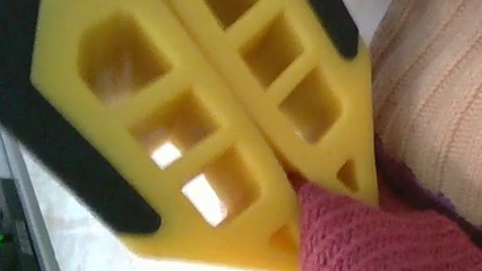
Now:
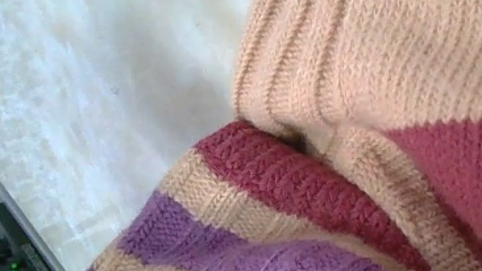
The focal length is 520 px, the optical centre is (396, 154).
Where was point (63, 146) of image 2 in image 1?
hidden
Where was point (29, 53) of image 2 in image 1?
hidden
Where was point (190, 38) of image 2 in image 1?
hidden
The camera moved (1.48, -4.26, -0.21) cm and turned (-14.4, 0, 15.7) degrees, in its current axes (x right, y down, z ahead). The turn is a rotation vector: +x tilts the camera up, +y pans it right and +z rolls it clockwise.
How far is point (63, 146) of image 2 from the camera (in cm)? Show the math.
Match in image 1: hidden, so can't triangulate
Depth ≈ 27.0 cm
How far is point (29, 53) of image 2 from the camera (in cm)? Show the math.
Match in image 1: hidden, so can't triangulate
Depth ≈ 26.7 cm
